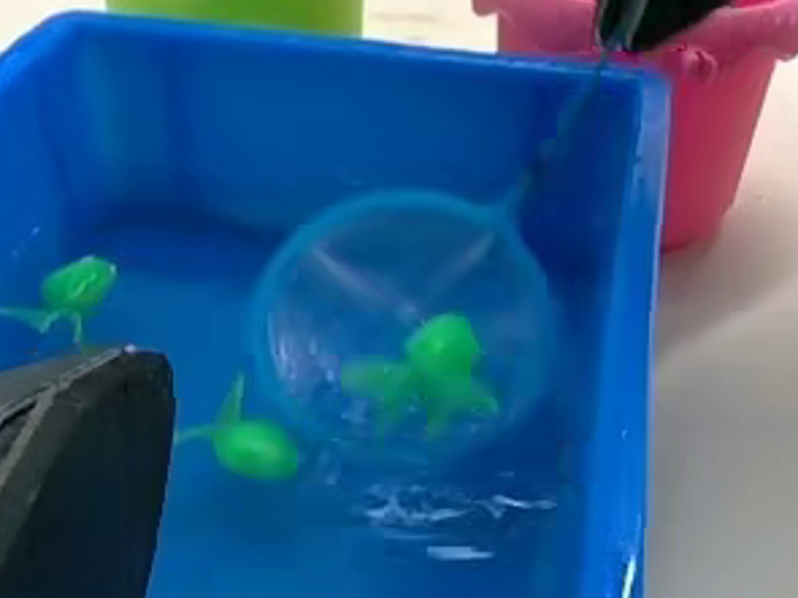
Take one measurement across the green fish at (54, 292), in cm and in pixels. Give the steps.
Real size ≈ 2.1 cm
Opposite edges: (39, 331), (65, 266)
Size in pixels = √((65 - 39)² + (331 - 266)²) = 70 px
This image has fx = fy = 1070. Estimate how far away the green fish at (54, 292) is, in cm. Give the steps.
Distance = focal length × real size / size in pixels = 1070 × 2.1 / 70 = 32.1 cm
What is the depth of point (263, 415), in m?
0.267
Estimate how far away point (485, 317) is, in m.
0.287
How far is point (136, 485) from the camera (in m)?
0.087
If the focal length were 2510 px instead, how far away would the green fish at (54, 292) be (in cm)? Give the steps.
Distance = focal length × real size / size in pixels = 2510 × 2.1 / 70 = 75.3 cm
